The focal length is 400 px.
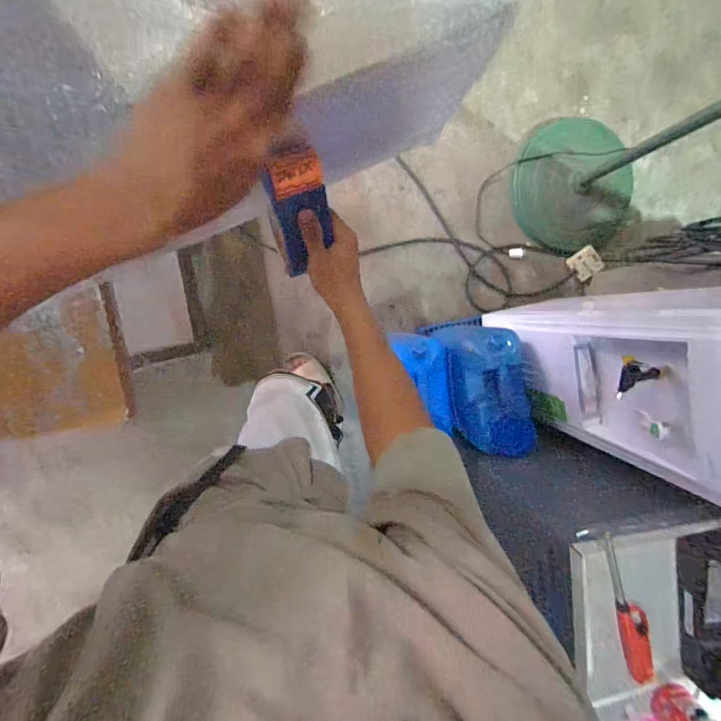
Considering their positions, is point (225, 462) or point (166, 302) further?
point (166, 302)

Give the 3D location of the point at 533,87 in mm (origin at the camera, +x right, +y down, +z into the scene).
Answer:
(616, -974, 1437)

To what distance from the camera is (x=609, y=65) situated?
61.63 inches

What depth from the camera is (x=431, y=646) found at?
22.8 cm

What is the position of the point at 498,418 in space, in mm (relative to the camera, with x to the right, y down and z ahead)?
(370, 156, 1078)

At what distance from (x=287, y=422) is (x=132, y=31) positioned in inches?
19.85

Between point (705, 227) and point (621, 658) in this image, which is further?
point (705, 227)

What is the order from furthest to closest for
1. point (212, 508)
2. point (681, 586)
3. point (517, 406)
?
point (517, 406)
point (681, 586)
point (212, 508)

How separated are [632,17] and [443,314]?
53.04 inches

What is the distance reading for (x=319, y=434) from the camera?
0.67m

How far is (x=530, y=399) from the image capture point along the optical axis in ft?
3.44

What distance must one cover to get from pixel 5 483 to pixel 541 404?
1526mm

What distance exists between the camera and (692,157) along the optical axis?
1594mm

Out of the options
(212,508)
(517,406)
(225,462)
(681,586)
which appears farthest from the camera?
(517,406)

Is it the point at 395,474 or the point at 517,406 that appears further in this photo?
the point at 517,406

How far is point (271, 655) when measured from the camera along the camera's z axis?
225mm

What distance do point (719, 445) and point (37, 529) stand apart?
67.39 inches

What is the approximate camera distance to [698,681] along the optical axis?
0.65 m

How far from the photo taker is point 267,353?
1456mm

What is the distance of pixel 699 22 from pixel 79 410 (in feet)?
7.57

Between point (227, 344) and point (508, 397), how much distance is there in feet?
3.12

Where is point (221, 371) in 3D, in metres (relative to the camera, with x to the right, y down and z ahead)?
(-0.499, 0.041, 1.448)

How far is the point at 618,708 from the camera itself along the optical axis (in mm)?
669
